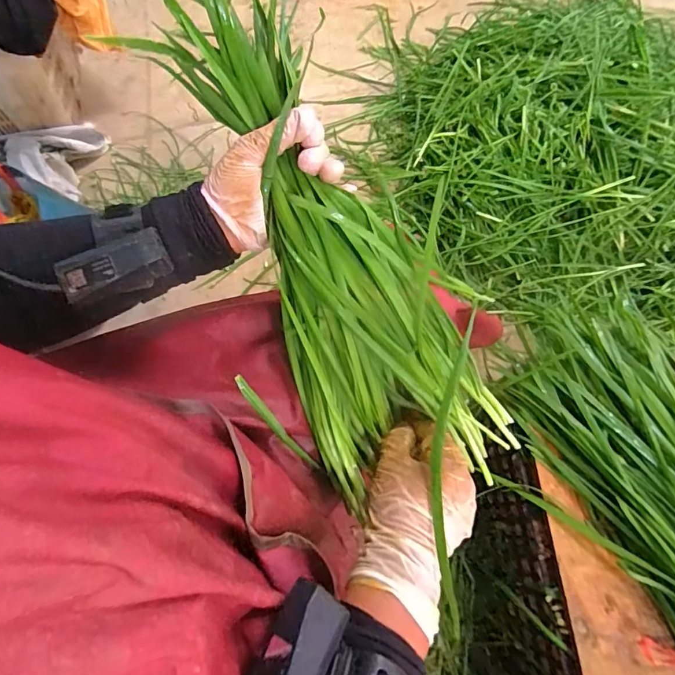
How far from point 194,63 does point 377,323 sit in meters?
0.25

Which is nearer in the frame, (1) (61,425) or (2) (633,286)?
(1) (61,425)

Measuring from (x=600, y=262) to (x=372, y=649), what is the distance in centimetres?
83.4

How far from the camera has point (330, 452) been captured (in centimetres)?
38.6

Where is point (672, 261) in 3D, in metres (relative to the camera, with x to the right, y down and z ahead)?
(0.642, -0.153, 0.874)

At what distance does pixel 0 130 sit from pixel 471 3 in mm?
1278

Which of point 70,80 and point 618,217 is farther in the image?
point 70,80

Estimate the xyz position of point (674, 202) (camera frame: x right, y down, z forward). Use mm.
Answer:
(643, -264, 856)

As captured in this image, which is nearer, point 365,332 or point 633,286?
point 365,332

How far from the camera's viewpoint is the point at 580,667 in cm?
49.3

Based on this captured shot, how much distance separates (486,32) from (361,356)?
1.10 metres

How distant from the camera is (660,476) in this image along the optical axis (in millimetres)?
499

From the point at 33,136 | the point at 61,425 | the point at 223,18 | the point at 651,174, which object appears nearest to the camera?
the point at 61,425

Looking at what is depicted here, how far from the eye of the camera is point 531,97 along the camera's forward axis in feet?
2.89

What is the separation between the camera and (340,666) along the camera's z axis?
0.29 m

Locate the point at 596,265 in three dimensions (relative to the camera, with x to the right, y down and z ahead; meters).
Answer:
(0.500, -0.148, 0.882)

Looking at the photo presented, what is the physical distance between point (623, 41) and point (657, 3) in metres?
0.57

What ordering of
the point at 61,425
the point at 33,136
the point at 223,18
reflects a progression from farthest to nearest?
the point at 33,136 > the point at 223,18 > the point at 61,425

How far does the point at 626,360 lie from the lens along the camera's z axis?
1.825 ft

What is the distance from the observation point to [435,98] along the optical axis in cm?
103.4

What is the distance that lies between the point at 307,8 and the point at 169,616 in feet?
4.88

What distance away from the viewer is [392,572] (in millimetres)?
325

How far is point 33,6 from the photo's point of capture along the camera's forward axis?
723 mm
